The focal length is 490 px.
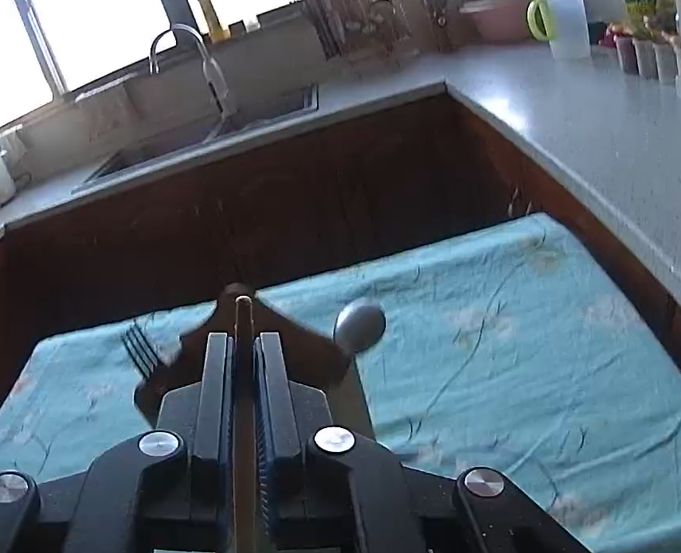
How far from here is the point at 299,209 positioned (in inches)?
52.52

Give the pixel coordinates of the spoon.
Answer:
[359, 321]

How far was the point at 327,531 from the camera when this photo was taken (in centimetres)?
7.4

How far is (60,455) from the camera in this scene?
459 millimetres

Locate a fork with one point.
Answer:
(139,347)

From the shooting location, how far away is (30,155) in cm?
172.9

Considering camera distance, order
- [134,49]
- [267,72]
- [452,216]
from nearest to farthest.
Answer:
[452,216] → [267,72] → [134,49]

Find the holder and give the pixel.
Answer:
[306, 349]

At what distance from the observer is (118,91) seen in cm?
162.6

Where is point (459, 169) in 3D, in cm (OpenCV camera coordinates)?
(32.7, -27.9, 128.1)

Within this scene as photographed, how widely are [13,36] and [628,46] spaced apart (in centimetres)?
226.9

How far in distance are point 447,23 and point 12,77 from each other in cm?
185.8

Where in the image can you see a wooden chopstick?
[245,470]

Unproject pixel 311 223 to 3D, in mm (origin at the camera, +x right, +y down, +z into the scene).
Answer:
(-79, -147, 1355)

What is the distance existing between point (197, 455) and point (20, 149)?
7.013ft

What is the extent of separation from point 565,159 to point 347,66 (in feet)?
3.621

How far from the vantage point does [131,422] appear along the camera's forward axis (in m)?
0.492

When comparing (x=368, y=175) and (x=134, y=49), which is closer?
(x=368, y=175)

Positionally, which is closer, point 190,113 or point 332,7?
point 332,7

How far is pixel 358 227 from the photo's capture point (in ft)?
4.486

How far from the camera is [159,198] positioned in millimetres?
1297
